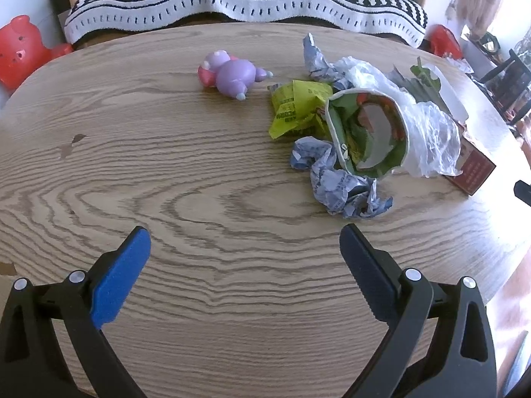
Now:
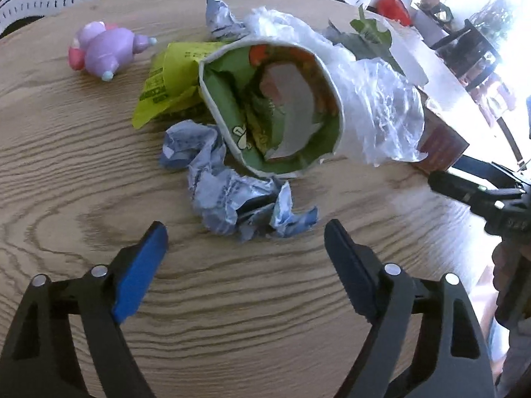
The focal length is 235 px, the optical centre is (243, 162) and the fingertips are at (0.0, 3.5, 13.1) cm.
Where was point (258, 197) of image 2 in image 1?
[360, 186]
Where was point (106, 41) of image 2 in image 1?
[234, 69]
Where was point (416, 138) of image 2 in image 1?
[454, 159]
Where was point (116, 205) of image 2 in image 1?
[253, 190]
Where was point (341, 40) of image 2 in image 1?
[404, 84]
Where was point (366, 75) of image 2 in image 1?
[422, 114]
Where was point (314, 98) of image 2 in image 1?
[391, 128]
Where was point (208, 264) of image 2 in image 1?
[320, 233]
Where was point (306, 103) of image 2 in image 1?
[386, 132]
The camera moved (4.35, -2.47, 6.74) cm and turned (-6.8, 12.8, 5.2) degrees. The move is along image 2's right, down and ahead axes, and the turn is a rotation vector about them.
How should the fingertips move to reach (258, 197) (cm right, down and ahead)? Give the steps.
Match in image 1: (360, 186)
Lens distortion: large, but it mostly cancels out here
Corrected for the turn = (360, 186) rotated by (6.8, -12.8, -5.2) degrees = (300, 150)
Disparity in y = 150 - 197 = -47 px
Pixels from centre = 150 - 162 = -12 px
Depth = (focal length * move down - pixels from centre * move ahead) / disparity = (235 * (-2.47) - (-12) * 6.74) / (-47) = (-580.45 - (-80.88)) / (-47) = -499.57 / (-47) = 10.6 cm
Right of the camera = (x - centre x) * depth / focal length = (258 - 243) * 10.6 / 235 = 0.7 cm
Down from the camera = (y - centre y) * depth / focal length = (197 - 162) * 10.6 / 235 = 1.6 cm
From the fingertips = (right, down, depth) - fingertips = (0.7, 1.6, 10.6) - (0.0, 3.5, 13.1) = (0.7, -1.9, -2.5) cm
Between the fingers? no
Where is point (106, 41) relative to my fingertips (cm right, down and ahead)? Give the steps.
Match in image 1: (234, 69)
Lens distortion: too large to triangulate
Depth by eye ≈ 14.9 cm
Right of the camera ≈ -11.2 cm
Down from the camera ≈ -9.9 cm
From the fingertips = (right, down, depth) - fingertips = (-11.2, -9.9, 14.9) - (0.0, 3.5, 13.1) = (-11.2, -13.4, 1.8) cm
Between the fingers? no
